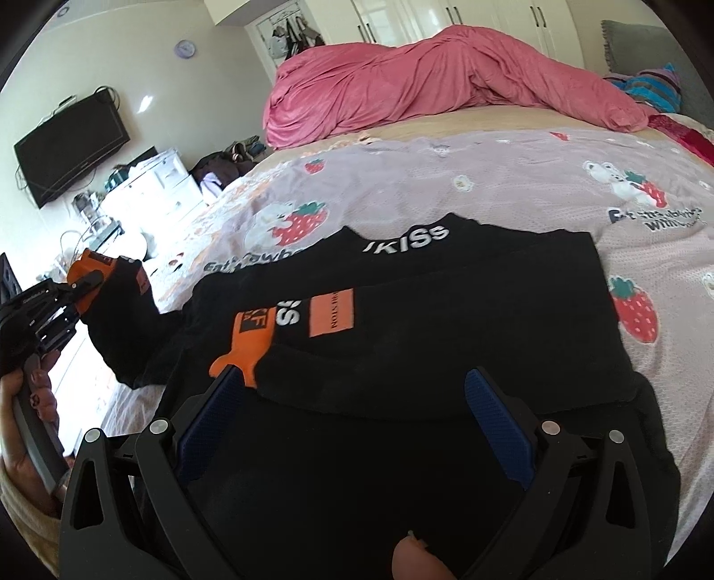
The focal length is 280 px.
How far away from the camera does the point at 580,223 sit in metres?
0.219

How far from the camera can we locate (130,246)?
1053 millimetres

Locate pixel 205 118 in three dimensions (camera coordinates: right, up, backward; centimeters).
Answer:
(-127.8, 149.9, -173.4)

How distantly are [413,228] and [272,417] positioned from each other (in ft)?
0.748

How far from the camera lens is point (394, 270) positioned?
0.259m

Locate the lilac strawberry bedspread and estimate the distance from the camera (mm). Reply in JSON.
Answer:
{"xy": [490, 179], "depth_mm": 337}

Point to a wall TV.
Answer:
(71,146)

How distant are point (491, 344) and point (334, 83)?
3.790 feet

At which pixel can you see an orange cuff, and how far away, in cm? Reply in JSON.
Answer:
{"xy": [250, 339], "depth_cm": 24.2}

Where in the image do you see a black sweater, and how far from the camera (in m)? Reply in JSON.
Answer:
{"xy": [446, 321], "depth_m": 0.195}

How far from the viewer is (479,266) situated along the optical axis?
0.730 ft

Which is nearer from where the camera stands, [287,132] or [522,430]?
[522,430]

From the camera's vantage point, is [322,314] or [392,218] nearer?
[322,314]

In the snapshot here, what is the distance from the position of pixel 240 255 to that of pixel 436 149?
16.75 inches

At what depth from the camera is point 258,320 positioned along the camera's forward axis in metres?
0.258

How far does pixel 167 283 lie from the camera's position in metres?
0.473

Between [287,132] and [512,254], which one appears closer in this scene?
[512,254]

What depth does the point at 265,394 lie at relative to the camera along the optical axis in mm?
192

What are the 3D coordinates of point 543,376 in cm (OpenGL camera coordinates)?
(11.8, -5.2, -13.6)

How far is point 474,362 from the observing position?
6.42 inches

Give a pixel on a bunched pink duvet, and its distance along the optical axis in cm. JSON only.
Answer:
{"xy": [424, 76], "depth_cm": 77.4}

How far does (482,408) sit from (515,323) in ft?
0.343
